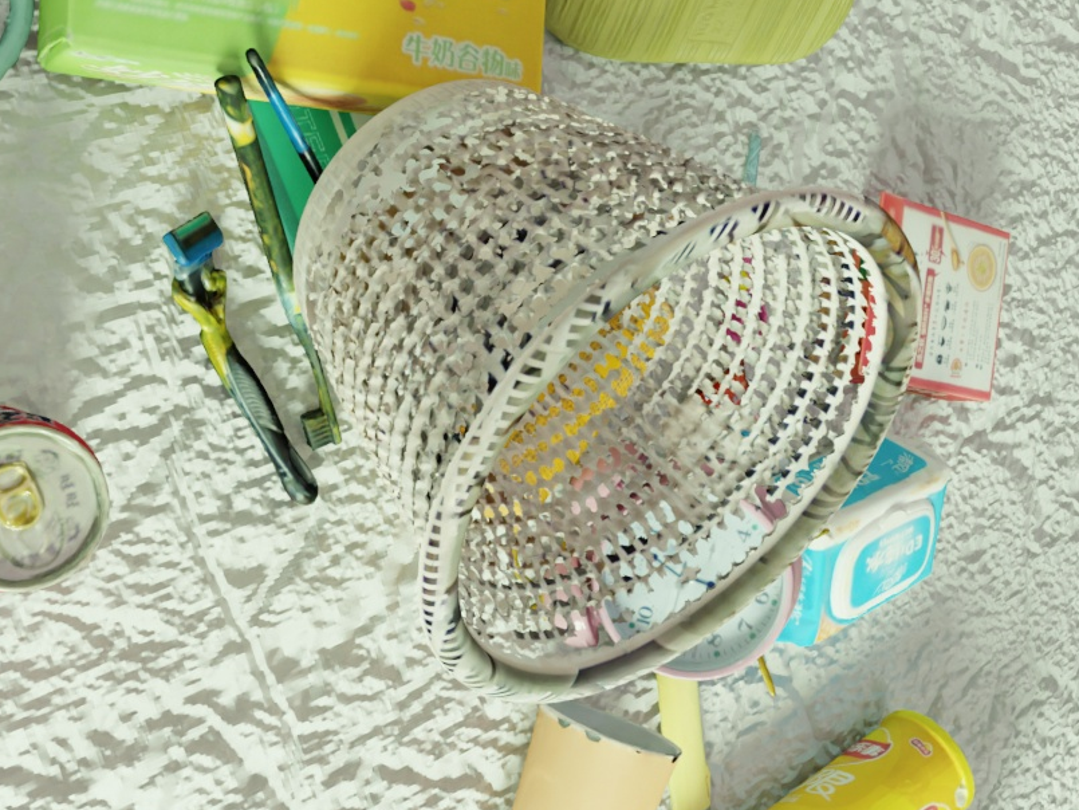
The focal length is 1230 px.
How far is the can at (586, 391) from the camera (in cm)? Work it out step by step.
Edge pixels: (666, 289), (482, 524)
Physical size across the line of sight: about 15.2 cm
Apparent size = sqrt((666 - 482)^2 + (524 - 289)^2) = 298 px
Depth = focal length * physical size / apparent size = 1230 * 15.2 / 298 = 62.7 cm
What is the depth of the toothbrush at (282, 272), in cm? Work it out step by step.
Edge pixels: (234, 75), (331, 443)
Physical size across the line of sight: about 16.5 cm
Apparent size = sqrt((331 - 234)^2 + (443 - 75)^2) = 381 px
Depth = focal length * physical size / apparent size = 1230 * 16.5 / 381 = 53.3 cm
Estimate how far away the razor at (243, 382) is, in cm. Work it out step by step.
Edge pixels: (190, 219), (297, 503)
Physical size across the line of sight: about 13.8 cm
Apparent size = sqrt((297 - 190)^2 + (503 - 219)^2) = 303 px
Depth = focal length * physical size / apparent size = 1230 * 13.8 / 303 = 56.0 cm
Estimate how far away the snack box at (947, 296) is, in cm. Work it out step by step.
Edge pixels: (944, 212), (944, 399)
Physical size across the line of sight: about 11.8 cm
Apparent size = 399 - 212 = 187 px
Depth = focal length * physical size / apparent size = 1230 * 11.8 / 187 = 77.6 cm
